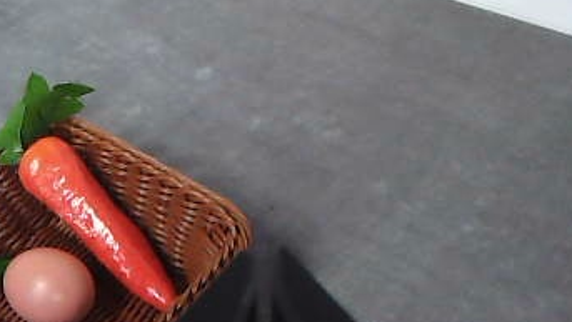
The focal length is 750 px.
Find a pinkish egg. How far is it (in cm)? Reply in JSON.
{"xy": [49, 286], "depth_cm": 43.3}
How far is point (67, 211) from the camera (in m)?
0.473
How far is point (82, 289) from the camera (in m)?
0.442
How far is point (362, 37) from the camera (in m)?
0.675
